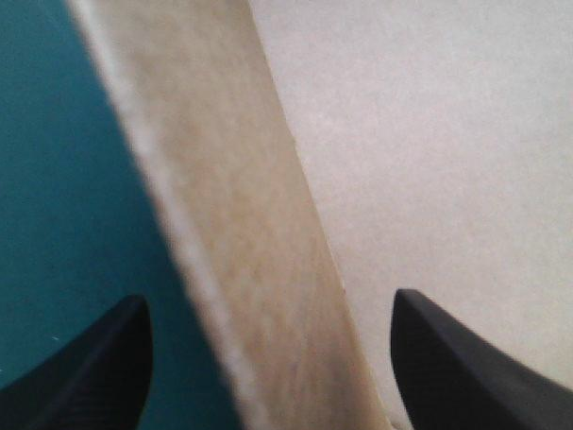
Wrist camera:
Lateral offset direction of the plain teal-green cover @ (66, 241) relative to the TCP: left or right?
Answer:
To reach the plain teal-green cover, the hand has to go left.
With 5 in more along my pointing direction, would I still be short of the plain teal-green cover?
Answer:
no
